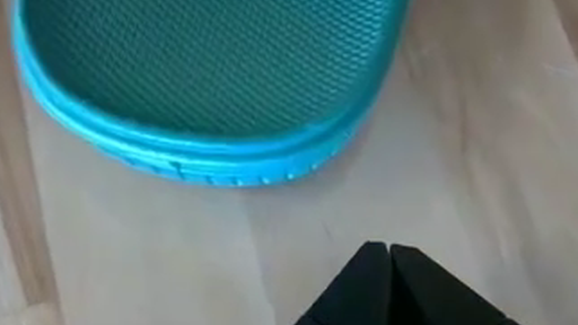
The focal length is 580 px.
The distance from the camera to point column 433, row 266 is 93 mm.
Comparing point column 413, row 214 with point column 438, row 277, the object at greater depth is point column 413, row 214.
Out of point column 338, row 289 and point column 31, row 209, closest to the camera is point column 338, row 289.
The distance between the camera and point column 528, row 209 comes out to 132 mm.
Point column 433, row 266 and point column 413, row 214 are 40 mm apart.
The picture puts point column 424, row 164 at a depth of 135 mm.
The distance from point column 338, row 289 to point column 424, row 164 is 61 mm.
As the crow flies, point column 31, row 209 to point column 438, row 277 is 93 mm.
